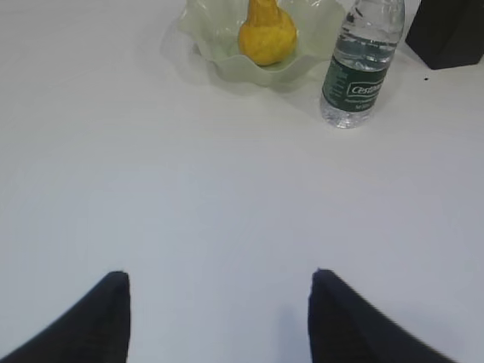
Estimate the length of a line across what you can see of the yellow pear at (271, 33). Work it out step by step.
True size ≈ 7.3 cm
Opposite edges: (239, 33), (296, 33)
Size in pixels = 296 - 239 = 57 px
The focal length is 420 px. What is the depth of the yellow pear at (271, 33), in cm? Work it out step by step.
Distance = focal length * true size / size in pixels = 420 * 7.3 / 57 = 53.8 cm
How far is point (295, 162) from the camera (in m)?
0.455
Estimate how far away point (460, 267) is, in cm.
37.9
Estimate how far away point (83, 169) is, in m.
0.443
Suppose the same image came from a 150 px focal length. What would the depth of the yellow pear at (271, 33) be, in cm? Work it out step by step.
Distance = focal length * true size / size in pixels = 150 * 7.3 / 57 = 19.2 cm
